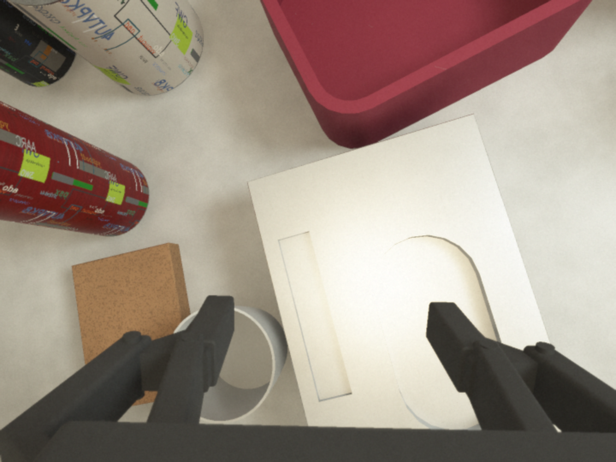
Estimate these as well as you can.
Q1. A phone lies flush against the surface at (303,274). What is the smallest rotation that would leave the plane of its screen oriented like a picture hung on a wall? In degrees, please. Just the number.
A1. 90

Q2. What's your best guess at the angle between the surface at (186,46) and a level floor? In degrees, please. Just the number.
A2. 90

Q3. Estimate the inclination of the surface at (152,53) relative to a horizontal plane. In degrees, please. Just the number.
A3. 90

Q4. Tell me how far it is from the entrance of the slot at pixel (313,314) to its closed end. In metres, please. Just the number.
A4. 0.004

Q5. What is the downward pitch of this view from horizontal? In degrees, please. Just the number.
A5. 79

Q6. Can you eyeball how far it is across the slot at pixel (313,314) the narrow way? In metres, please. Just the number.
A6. 0.018

